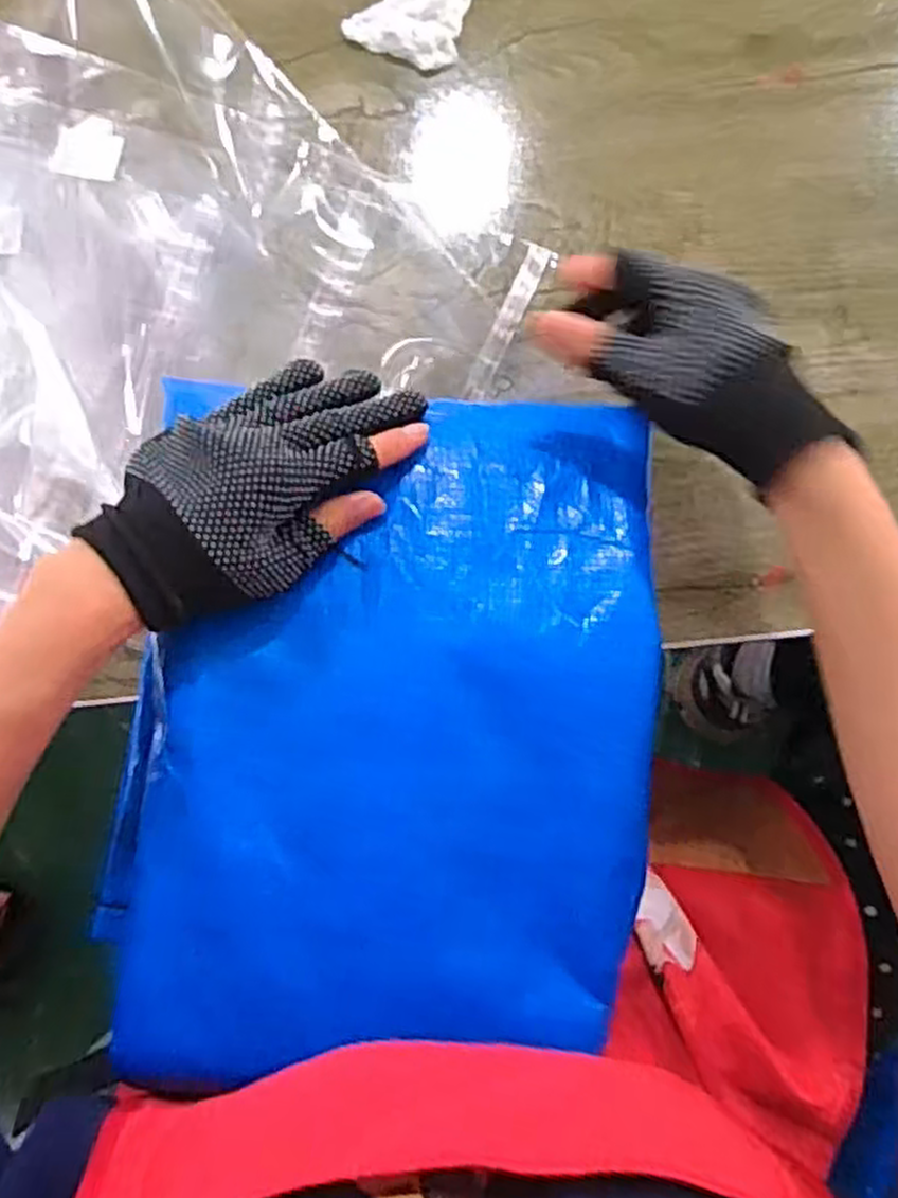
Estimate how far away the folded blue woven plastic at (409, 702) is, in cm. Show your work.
Edge pixels: (440, 400), (435, 1043)
Physical span ≈ 29.3 cm
Span in the image = √((440 - 435)² + (1043 - 400)²) = 643 px
Focal length ≈ 840 px
Distance = focal length · physical span / span in the image = 840 · 29.3 / 643 = 38.3 cm
